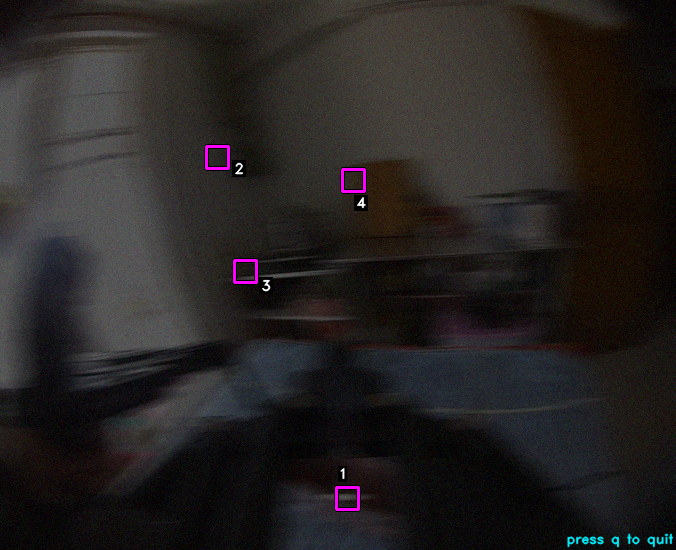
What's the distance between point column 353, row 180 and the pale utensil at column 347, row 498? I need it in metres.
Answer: about 1.53 metres
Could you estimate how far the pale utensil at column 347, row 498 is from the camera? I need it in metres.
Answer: about 0.18 metres
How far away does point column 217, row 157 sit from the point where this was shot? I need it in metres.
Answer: about 1.32 metres
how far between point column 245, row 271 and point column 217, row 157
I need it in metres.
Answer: about 0.73 metres
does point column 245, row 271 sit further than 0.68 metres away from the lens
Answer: yes
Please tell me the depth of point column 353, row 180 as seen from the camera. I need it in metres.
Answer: about 1.47 metres
